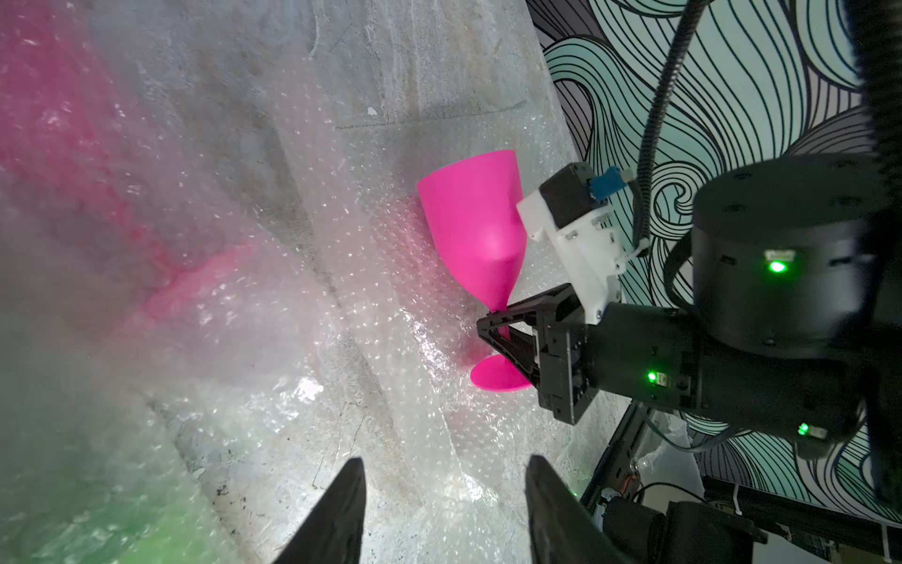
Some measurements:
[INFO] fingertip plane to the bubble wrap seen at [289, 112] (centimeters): 19.5
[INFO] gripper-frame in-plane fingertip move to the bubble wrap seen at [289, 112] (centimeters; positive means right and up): (-11.3, 9.0)
